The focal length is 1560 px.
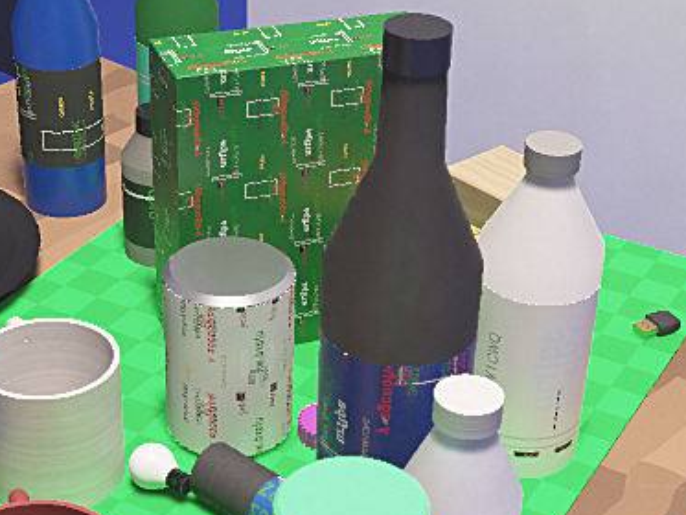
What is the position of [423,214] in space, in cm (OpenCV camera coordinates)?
(3.6, -1.9, 69.5)

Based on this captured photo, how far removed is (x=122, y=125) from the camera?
50.25 inches

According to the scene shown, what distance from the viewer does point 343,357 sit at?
72.7cm

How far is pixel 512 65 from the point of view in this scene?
138.6cm

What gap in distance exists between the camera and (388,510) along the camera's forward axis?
63.7 centimetres

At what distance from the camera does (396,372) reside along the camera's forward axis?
71.8cm

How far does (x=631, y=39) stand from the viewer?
129.7 centimetres

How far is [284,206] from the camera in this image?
946 millimetres

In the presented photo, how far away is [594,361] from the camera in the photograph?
99.8 cm

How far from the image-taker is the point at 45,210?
1.140 m
